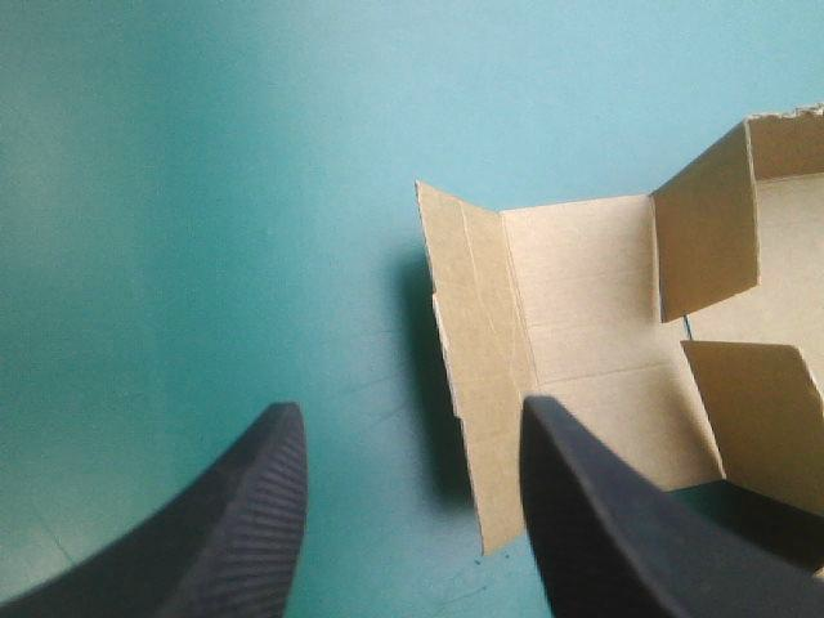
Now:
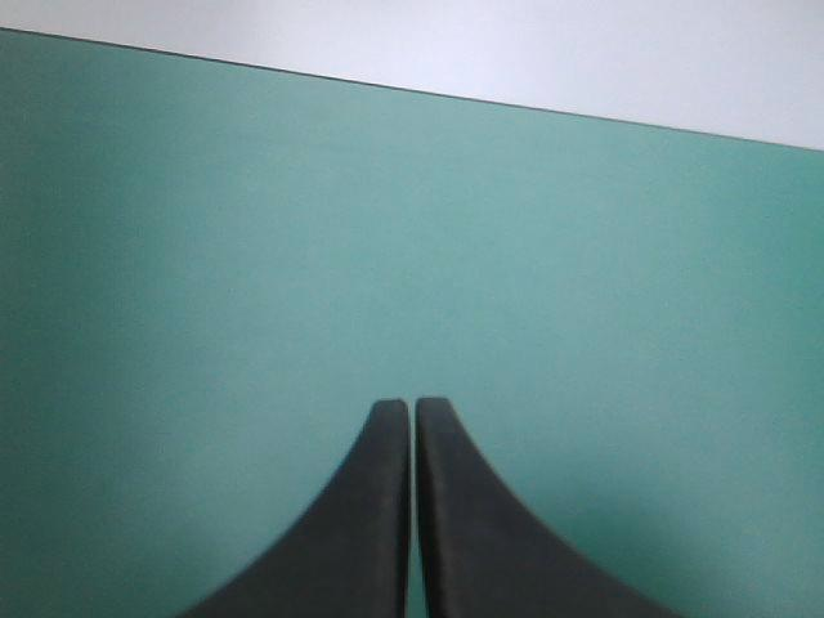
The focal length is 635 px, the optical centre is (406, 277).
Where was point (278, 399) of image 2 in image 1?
[349, 167]
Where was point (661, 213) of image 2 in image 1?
out of view
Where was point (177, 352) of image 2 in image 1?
[268, 136]
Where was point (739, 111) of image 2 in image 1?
out of view
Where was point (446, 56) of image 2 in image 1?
out of view
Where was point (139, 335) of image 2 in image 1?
[238, 125]
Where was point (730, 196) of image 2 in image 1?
out of view
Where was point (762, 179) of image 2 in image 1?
out of view
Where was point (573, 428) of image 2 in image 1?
[605, 175]
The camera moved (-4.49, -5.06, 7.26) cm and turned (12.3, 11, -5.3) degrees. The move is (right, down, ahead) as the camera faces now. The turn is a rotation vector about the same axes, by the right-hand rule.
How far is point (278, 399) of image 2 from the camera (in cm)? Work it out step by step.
Same point in image 1: (349, 167)
Lens distortion: small
Without the rotation = (349, 167) rotated by (-12.3, -11, 5.3) degrees = (228, 293)
Parallax in y = 293 - 399 = -106 px
Pixels from centre = 293 - 277 = 16 px
Depth = (focal length * move down - pixels from centre * move ahead) / parallax = (635 * (-5.06) - 16 * 7.26) / (-106) = (-3213.1 - 116.16) / (-106) = -3329.26 / (-106) = 31.4 cm
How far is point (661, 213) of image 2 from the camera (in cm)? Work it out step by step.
Same point in image 1: out of view, so can't triangulate
Estimated depth ≈ 44.3 cm
